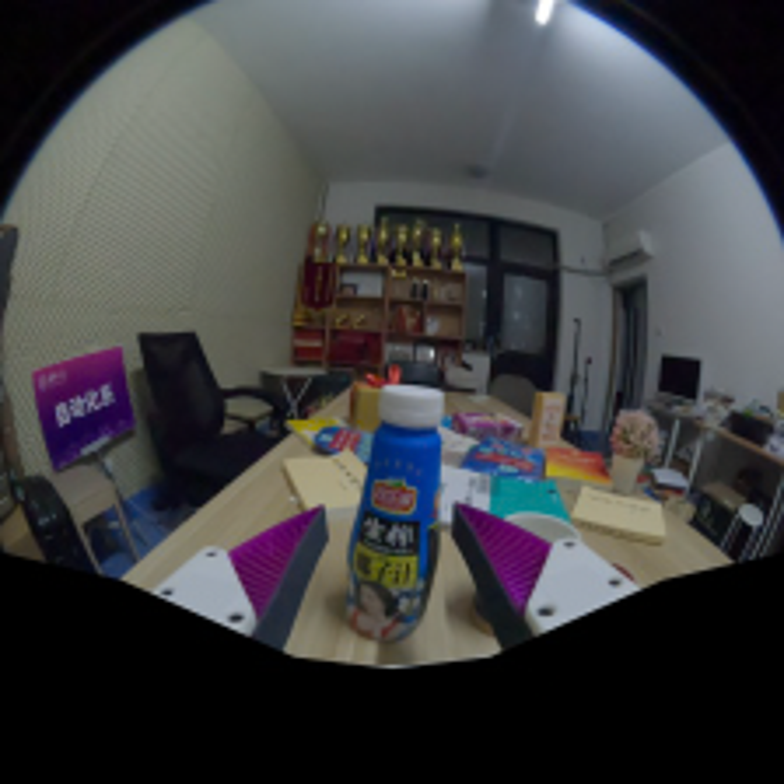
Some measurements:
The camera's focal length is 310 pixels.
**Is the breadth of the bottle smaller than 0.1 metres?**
Yep.

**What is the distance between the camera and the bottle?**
0.18 metres.

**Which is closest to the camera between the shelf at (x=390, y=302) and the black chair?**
The black chair.

